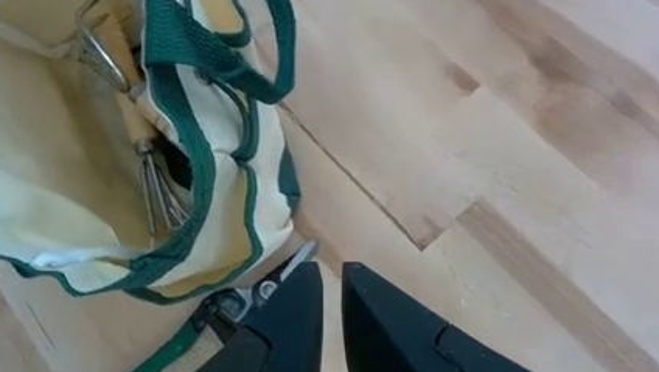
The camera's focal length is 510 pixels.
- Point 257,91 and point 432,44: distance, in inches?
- They're about 5.8 inches apart.
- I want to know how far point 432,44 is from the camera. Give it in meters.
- Approximately 0.299 meters.
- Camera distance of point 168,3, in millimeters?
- About 165 millimeters.
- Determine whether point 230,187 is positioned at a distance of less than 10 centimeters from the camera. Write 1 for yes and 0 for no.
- 0
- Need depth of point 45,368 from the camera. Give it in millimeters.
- Estimated at 308 millimeters.
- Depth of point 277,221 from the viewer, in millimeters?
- Looks like 224 millimeters.
